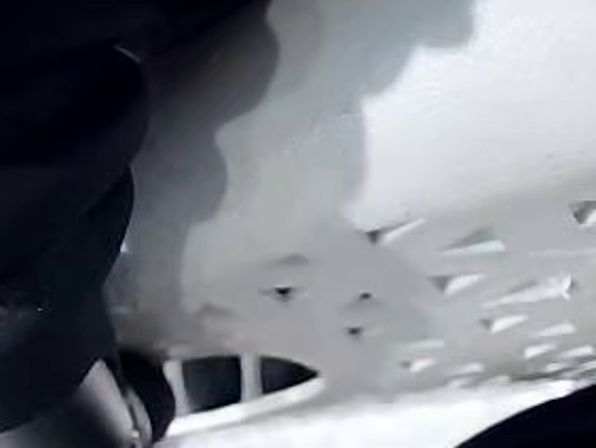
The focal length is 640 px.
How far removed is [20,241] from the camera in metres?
0.060

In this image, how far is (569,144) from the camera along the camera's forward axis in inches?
2.91

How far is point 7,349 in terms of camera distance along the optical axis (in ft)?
0.213

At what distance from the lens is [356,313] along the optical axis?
110 mm

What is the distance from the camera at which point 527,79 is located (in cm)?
7.2

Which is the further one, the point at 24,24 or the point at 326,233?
the point at 326,233

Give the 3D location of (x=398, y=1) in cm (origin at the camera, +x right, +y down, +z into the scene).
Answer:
(1.1, -2.4, 7.2)

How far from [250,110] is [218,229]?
0.053ft

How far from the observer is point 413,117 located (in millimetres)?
72

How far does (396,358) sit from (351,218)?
0.293ft

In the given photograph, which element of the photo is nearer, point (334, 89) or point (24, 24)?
point (24, 24)

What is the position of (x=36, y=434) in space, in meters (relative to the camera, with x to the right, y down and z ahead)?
(-0.034, 0.027, 0.081)

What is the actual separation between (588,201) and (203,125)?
0.157 ft

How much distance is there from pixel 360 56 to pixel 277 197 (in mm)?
18

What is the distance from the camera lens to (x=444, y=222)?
0.078 meters

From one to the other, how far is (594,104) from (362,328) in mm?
63

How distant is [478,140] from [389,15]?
17 mm

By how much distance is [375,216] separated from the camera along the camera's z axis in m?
0.076

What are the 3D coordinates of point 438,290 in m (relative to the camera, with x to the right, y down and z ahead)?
(0.023, 0.011, 0.103)

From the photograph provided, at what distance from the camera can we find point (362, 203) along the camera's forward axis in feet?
0.244
